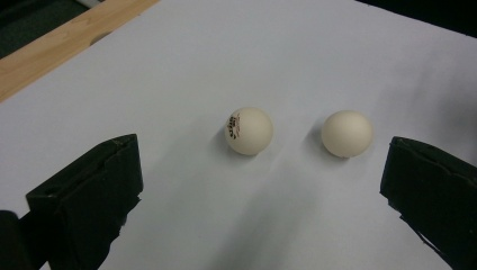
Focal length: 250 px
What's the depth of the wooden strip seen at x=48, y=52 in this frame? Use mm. 313 mm
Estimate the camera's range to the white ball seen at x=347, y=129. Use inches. 7.4 in
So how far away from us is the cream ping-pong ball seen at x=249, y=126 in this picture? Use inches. 7.4 in
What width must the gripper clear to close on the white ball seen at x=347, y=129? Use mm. 38 mm
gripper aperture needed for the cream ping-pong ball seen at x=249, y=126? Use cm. 3.8 cm
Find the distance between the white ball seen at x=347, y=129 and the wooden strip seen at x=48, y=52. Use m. 0.367 m
